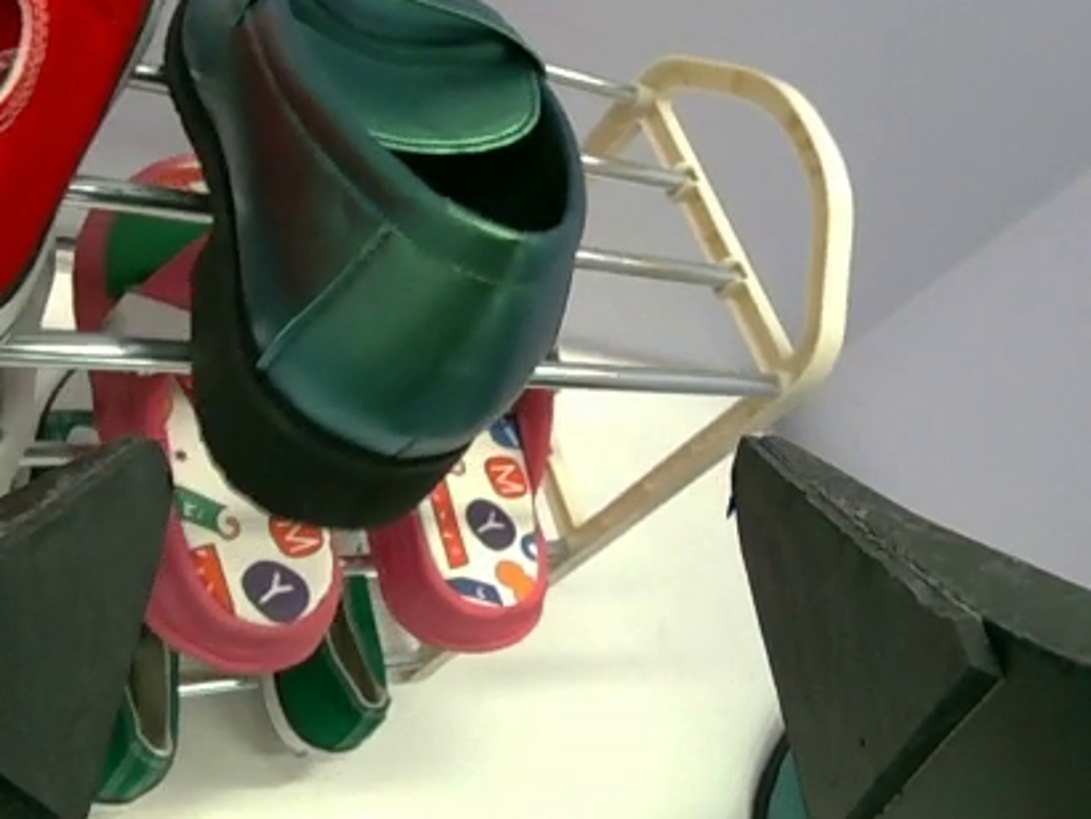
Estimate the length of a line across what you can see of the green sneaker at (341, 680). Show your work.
True span: about 7.5 cm
Endpoints: (287, 745), (380, 635)
Span in the image = sqrt((380 - 287)^2 + (745 - 635)^2) = 144 px
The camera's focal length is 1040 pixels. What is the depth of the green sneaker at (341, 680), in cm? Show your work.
Depth = focal length * true span / span in the image = 1040 * 7.5 / 144 = 54.2 cm
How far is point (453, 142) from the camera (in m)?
0.312
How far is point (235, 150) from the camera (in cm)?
28.4
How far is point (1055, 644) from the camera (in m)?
0.072
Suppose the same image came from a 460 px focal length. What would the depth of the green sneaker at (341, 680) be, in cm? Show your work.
Depth = focal length * true span / span in the image = 460 * 7.5 / 144 = 24.0 cm
